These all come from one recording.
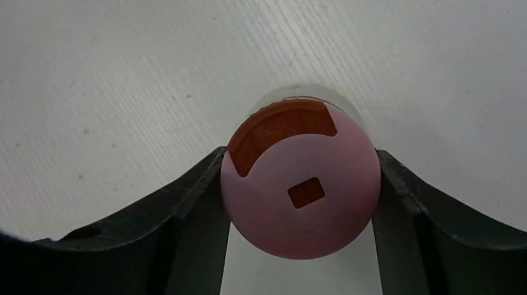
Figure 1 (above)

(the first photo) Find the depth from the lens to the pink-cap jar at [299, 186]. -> About 12.1 cm.
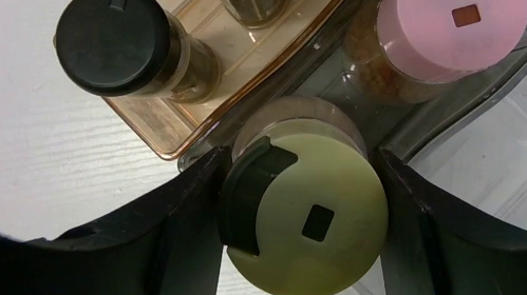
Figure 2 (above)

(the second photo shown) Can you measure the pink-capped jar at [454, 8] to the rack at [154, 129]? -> About 13.4 cm.
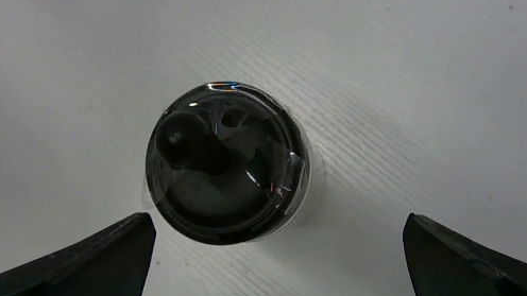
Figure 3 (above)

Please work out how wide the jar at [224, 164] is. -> About 6.1 cm.
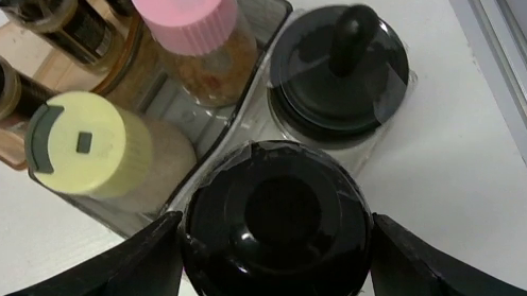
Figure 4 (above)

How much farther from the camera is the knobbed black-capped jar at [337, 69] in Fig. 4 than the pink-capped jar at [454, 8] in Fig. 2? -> 2.9 cm.
